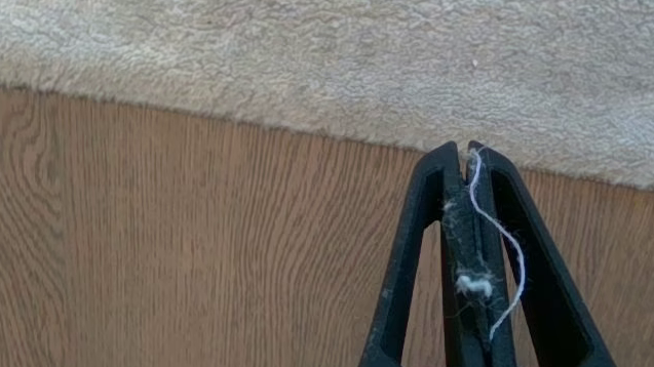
depth from camera for the surface at (8, 150) Answer: Somewhere near 50.5 cm.
Which sits further from the lens, the surface at (285, 143) or the surface at (97, 325)? Answer: The surface at (97, 325) sits farther back.
What distance is the surface at (153, 221) from the camera at? Answer: Roughly 50.9 cm from the viewpoint.
what depth is the surface at (323, 32) at Answer: That's 42.4 cm.
How far away does the surface at (138, 244) sit from the point where this was shot? Answer: Close to 51.9 cm.
Distance of the surface at (644, 16) from the lens? Answer: 38.6 cm or so.
